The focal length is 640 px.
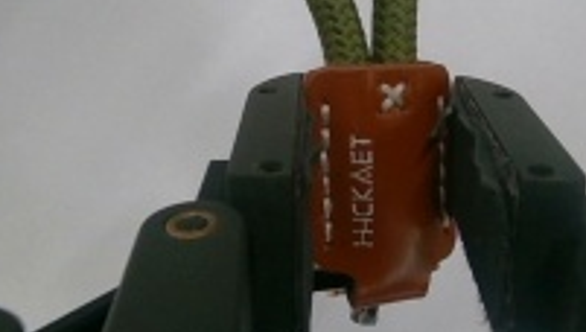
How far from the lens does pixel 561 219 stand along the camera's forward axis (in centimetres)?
7.6

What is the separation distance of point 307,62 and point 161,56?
2.00 inches

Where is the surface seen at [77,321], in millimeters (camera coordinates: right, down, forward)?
(-24, 18, 75)

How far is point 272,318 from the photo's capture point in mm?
82

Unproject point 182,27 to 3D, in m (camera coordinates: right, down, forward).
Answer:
(-0.038, -0.048, 0.222)

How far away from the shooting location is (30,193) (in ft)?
0.695

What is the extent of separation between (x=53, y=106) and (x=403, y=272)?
154mm

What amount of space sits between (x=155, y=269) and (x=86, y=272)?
6.08 inches

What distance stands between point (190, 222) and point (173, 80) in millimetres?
150

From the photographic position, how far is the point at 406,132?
0.317 feet

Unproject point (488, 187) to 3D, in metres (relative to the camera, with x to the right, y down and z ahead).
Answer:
(0.026, 0.003, 0.083)

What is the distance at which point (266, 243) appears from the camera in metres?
0.080

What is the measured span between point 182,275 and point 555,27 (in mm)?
219

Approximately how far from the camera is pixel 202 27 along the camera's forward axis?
22.3cm

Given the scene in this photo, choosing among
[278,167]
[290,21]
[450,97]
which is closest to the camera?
[278,167]

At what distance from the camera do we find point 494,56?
23.7 cm

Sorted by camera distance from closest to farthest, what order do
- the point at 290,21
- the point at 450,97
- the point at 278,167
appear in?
the point at 278,167, the point at 450,97, the point at 290,21

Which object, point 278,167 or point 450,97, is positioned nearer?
point 278,167

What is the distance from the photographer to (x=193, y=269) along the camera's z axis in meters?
0.069

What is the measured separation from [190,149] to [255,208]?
144mm

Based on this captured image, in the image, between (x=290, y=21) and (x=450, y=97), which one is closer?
(x=450, y=97)

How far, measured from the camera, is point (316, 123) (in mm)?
98
